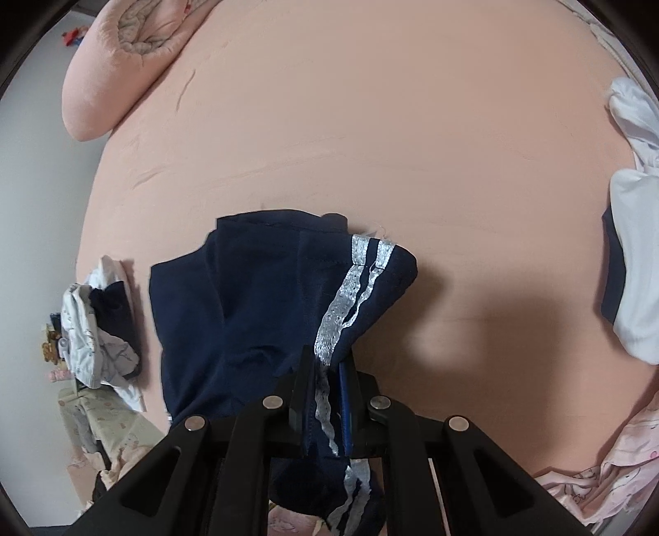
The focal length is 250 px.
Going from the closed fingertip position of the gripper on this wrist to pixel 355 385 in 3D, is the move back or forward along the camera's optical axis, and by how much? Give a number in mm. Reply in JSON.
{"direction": "back", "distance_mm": 43}

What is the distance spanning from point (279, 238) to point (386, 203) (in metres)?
0.08

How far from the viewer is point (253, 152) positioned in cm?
22.8

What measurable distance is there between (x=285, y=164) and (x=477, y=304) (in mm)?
191

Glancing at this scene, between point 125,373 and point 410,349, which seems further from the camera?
point 125,373

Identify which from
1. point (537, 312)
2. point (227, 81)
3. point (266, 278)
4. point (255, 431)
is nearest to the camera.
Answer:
point (255, 431)

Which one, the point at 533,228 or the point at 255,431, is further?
the point at 533,228

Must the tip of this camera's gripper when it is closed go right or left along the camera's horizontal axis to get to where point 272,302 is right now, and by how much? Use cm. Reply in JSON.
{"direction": "left", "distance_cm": 4.4}

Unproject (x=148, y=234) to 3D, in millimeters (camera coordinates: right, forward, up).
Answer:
(-280, 317, 83)

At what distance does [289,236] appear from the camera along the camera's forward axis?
0.564 feet

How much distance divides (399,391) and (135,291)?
1.343 ft

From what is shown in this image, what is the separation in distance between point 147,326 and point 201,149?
0.26 m

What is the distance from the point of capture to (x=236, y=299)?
0.657ft

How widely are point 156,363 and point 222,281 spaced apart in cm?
22.0

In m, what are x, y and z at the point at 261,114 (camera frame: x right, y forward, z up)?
(-0.076, 0.229, 0.192)

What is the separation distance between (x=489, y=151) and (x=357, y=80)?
0.14 m

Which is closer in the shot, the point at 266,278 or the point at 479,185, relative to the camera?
the point at 479,185

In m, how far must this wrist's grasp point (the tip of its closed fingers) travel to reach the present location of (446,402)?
0.09

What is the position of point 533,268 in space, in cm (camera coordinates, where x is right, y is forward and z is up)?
(13.1, 12.6, 1.3)

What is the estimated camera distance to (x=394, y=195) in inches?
6.61

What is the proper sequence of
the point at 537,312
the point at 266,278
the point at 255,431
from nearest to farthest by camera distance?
the point at 255,431
the point at 537,312
the point at 266,278

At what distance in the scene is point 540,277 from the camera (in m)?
0.12

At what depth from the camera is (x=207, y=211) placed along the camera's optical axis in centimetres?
25.2

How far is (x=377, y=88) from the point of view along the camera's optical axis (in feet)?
0.57

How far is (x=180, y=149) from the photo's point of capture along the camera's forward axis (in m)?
0.30

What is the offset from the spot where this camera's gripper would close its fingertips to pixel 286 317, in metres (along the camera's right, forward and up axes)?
(-0.033, 0.055, 0.015)

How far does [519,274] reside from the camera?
13.1cm
